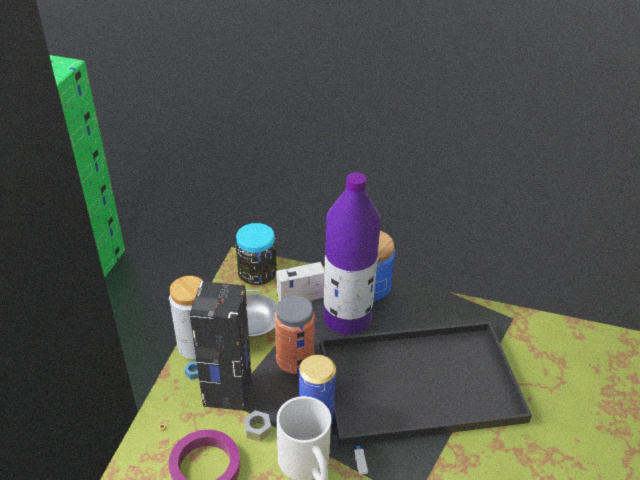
- How much extra distance from the camera does the spot at (55, 302) have compared with the bottle at (351, 258), in mm?
- 302 millimeters.
- How much extra distance from the camera does the spot at (297, 93) have compared with the nut at (257, 432), in mm?
- 2506 millimeters.
- Depth comparison between the spot at (410, 426) and the spot at (541, 253): which is farther?
- Farther: the spot at (541, 253)
- Roughly how far is the spot at (227, 349) from the plug at (360, 460) in the actual scene, in mm?
- Around 262 millimeters, point to point.
- What's the spatial distance between the nut at (257, 432) and the bottle at (351, 258), in mm?
- Roughly 308 millimeters.
- Depth of the plug at (360, 460) from the viewer, in mm?
- I'd estimate 1083 millimeters.
- What's the distance between the spot at (410, 426) and the spot at (55, 302), in mm?
- It's about 772 millimeters.
- Compared to the spot at (227, 349), how much farther from the lens is the spot at (582, 38), in mm?
- The spot at (582, 38) is 3084 millimeters farther back.
